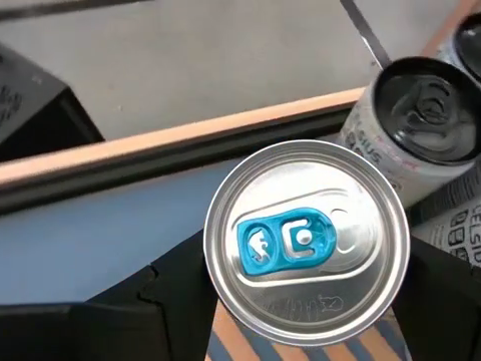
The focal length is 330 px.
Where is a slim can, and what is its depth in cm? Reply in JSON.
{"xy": [418, 126], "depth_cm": 13.9}
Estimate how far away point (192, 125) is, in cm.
29.6
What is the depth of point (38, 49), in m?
1.34
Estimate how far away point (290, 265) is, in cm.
8.3
